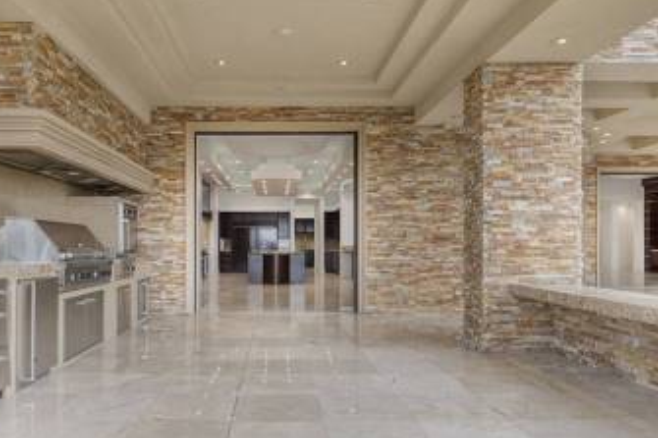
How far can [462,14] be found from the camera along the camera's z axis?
5327mm

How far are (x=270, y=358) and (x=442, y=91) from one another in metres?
3.83

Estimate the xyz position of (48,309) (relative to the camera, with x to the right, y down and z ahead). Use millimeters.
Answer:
(-2257, 726, 4602)

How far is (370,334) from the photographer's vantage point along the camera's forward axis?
6899 mm

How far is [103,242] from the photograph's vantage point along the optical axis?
6.96m

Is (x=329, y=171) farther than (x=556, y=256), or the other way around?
(x=329, y=171)

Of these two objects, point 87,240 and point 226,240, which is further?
point 226,240

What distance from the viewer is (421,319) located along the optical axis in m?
8.44

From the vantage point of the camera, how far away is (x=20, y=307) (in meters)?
4.17

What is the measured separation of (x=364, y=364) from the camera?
206 inches

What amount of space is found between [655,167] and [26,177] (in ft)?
39.0

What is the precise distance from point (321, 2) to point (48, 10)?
232 cm

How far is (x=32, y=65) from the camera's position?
4696 millimetres

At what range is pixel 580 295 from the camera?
494cm

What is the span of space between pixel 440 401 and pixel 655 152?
10.4 metres

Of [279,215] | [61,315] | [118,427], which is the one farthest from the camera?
[279,215]

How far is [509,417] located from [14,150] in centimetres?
413

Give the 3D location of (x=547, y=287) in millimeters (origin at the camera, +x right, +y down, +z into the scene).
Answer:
(1922, 625, 5476)

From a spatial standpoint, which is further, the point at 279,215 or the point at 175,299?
the point at 279,215

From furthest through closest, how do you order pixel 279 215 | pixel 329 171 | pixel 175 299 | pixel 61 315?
pixel 279 215 > pixel 329 171 > pixel 175 299 > pixel 61 315

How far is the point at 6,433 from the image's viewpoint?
3.21 meters

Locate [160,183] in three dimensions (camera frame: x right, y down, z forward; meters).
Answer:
(-2.53, -0.51, 8.76)

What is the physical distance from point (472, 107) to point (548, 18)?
1546mm
